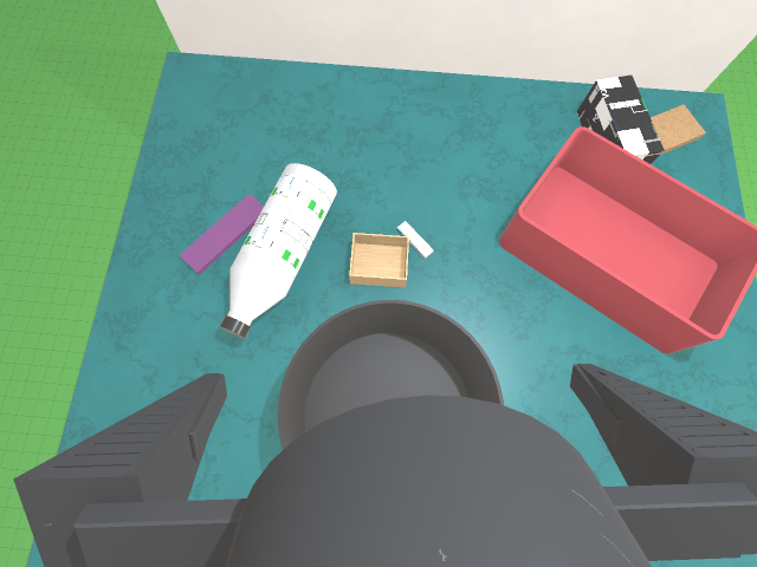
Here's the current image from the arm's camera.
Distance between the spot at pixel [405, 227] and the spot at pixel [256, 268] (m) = 0.187
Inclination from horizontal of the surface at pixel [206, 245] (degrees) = 0
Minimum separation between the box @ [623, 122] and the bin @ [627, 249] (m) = 0.011
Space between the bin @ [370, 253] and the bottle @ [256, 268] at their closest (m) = 0.038
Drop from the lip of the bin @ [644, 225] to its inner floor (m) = 0.077
